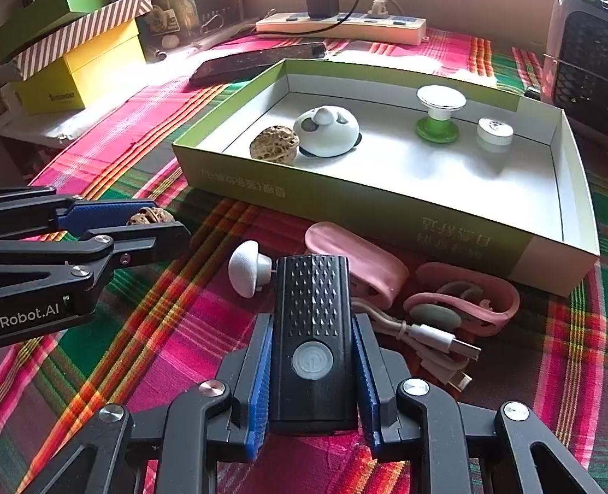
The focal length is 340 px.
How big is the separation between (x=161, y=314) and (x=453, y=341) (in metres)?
0.14

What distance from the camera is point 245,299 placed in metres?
0.16

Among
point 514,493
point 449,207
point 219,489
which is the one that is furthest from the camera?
point 449,207

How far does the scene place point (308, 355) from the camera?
102 mm

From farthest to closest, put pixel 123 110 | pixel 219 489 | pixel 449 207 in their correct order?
pixel 123 110, pixel 449 207, pixel 219 489

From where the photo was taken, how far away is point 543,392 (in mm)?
108

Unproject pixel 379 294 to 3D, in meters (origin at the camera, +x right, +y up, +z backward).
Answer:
(0.031, -0.019, -0.132)

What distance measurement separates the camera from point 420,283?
14.5 centimetres

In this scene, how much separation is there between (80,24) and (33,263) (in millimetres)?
406

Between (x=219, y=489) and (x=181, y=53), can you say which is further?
(x=181, y=53)

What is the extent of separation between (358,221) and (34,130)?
0.56 m

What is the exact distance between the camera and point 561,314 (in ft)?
0.42

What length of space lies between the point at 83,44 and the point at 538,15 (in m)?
0.69

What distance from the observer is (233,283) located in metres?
0.15

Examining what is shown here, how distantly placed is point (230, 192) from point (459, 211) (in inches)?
5.10

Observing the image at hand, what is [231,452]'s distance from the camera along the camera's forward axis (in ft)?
0.21

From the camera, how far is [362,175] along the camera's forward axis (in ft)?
0.67

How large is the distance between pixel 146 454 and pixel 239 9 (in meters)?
0.74

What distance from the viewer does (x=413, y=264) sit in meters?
0.16

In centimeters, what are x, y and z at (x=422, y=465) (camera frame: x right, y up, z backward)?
(2.3, -4.4, -5.4)

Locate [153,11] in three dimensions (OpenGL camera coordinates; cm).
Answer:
(-29.0, 44.6, -47.9)

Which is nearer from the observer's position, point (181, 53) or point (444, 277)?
point (444, 277)

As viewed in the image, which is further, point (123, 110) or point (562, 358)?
point (123, 110)
